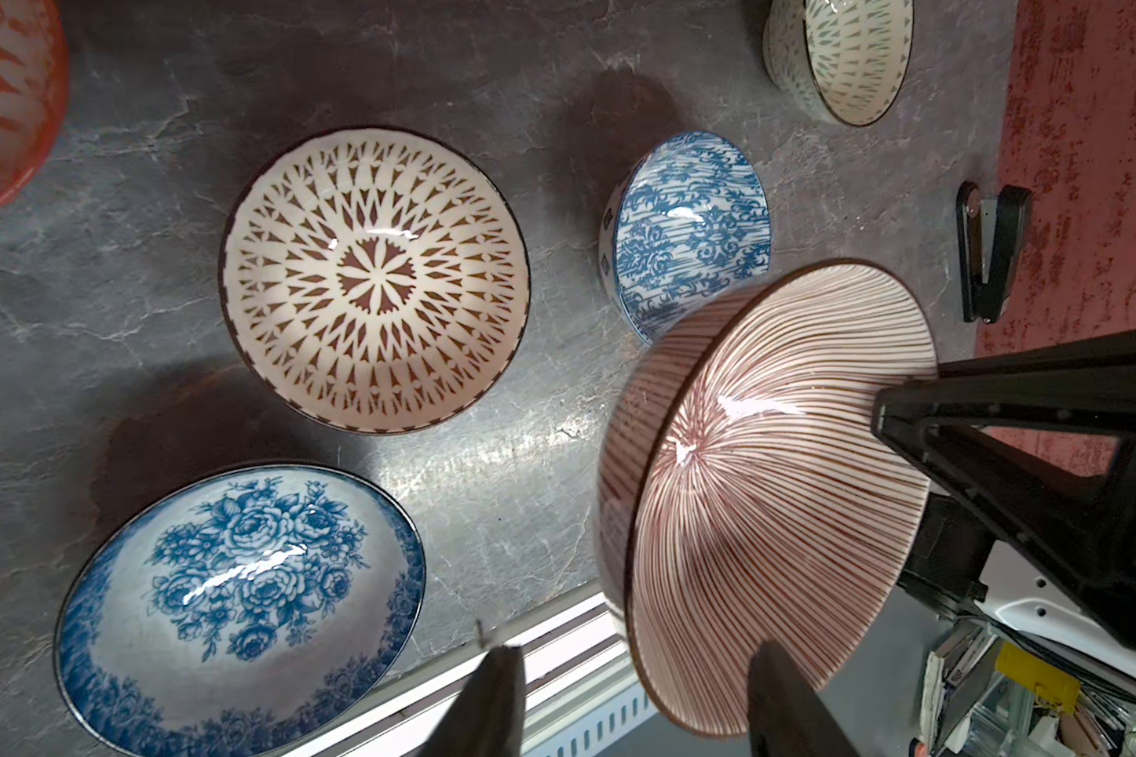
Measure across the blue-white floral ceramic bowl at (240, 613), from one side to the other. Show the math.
Real span: about 10.9 cm
Opposite edges: (179, 491), (301, 736)
Span in the image = sqrt((301 - 179)^2 + (736 - 491)^2) = 274 px
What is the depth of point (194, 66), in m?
0.207
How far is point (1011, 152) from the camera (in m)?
0.638
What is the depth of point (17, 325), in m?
0.192
